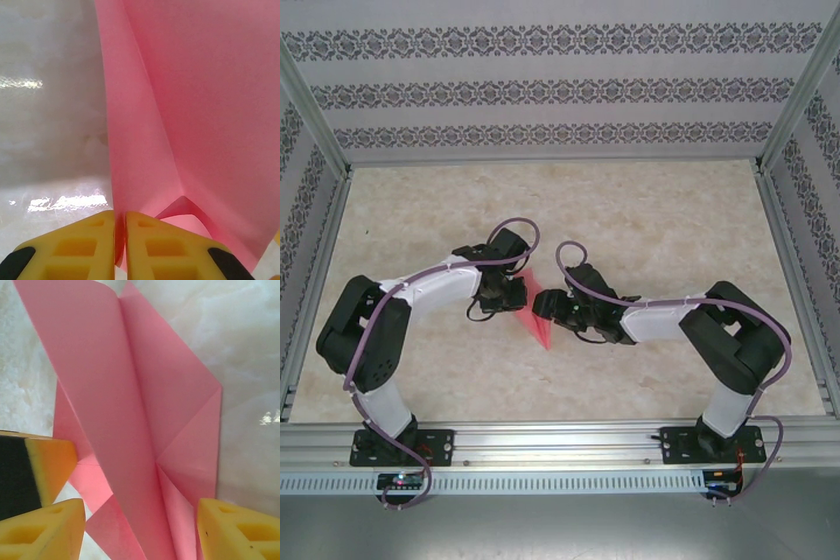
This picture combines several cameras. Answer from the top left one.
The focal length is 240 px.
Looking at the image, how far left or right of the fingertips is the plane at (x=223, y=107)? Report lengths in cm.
4.9 centimeters right
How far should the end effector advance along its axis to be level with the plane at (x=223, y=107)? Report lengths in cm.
4.2 centimeters
